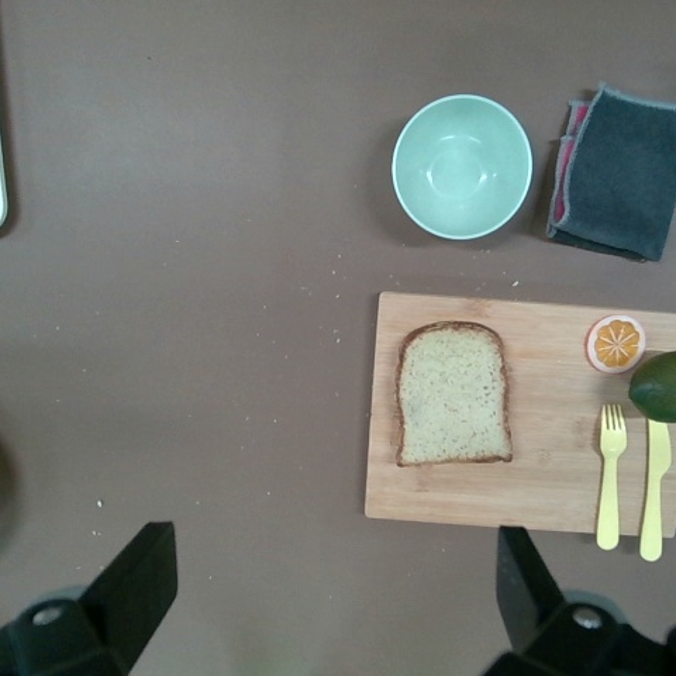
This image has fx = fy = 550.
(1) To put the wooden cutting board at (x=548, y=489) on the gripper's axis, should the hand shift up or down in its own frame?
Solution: down
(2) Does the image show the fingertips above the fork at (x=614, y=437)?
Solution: no
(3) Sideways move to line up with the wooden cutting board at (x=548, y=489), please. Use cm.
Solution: right: 19 centimetres
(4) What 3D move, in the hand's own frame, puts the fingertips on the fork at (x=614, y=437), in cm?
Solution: right: 25 centimetres, down: 8 centimetres, forward: 36 centimetres
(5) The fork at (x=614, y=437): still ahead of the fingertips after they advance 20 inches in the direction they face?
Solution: no
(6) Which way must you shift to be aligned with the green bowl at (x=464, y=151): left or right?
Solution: right
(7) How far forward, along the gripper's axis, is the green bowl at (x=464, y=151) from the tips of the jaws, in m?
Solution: approx. 0.35 metres
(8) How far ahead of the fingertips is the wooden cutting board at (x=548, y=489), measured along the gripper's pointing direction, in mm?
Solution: approx. 382 millimetres
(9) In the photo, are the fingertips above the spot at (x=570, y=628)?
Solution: yes
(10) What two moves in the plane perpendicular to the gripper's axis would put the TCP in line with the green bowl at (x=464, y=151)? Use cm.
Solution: right: 9 centimetres, up: 19 centimetres
